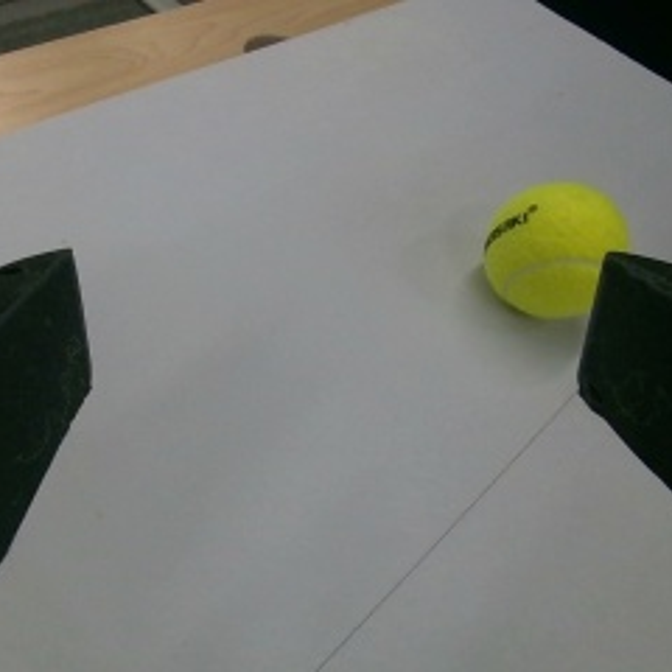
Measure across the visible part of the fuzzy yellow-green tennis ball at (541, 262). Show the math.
True size ≈ 6.4 cm
Opposite edges: (513, 306), (590, 186)
Apparent size = √((590 - 513)² + (306 - 186)²) = 143 px
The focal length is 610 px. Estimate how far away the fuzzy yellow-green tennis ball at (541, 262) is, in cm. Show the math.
Distance from the camera = focal length · true size / apparent size = 610 · 6.4 / 143 = 27.3 cm
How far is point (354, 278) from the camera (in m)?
0.309
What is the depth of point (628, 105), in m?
0.468
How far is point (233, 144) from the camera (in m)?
0.355
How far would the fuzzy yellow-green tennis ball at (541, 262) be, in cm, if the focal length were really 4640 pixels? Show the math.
Distance from the camera = focal length · true size / apparent size = 4640 · 6.4 / 143 = 207.7 cm
